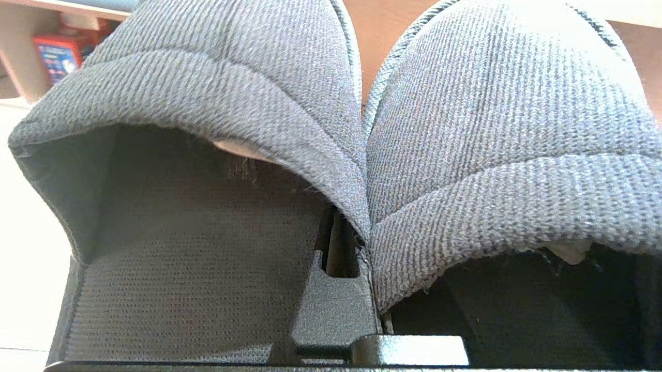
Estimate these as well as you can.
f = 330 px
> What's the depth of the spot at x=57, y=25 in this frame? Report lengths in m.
Roughly 1.164 m.
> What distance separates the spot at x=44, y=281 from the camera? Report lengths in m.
Roughly 0.761 m.
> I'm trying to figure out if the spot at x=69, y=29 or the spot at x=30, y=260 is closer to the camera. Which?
The spot at x=30, y=260.
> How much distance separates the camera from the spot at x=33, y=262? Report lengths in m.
Roughly 0.791 m.
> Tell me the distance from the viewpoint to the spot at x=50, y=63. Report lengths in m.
Roughly 1.133 m.
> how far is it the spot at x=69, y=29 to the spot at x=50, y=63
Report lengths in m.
Roughly 0.137 m.
